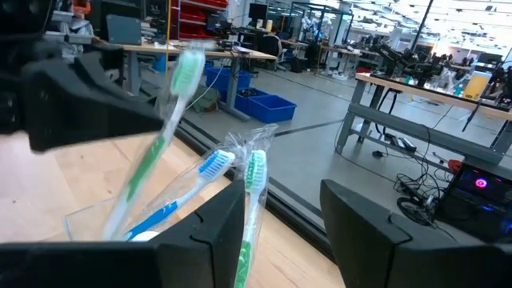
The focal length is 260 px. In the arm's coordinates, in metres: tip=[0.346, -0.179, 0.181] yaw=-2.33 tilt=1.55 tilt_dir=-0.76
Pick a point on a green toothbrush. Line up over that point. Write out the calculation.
Green toothbrush: pixel (257, 167)
Going straight down, the gripper lands: below the picture
Gap right in the picture ≈ -0.008 m
Gap up in the picture ≈ 0.070 m
Picture right, in the arm's axes = (cos(yaw), sin(yaw)) = (cos(-2.33), sin(-2.33)) = (-0.688, -0.725)
Picture up, in the arm's axes = (-sin(yaw), cos(yaw)) = (0.725, -0.688)
Move = gap right · picture right + gap up · picture up = -0.008 · (-0.688, -0.725) + 0.070 · (0.725, -0.688) = (0.056, -0.042) m
Goal = tip + move = (0.346, -0.179) + (0.056, -0.042) = (0.402, -0.221) m
Length of the move = √(0.056² + (-0.042)²) = 0.070 m
Lined up to begin with (within 0.02 m)? 0.070 ≥ 0.02, so no
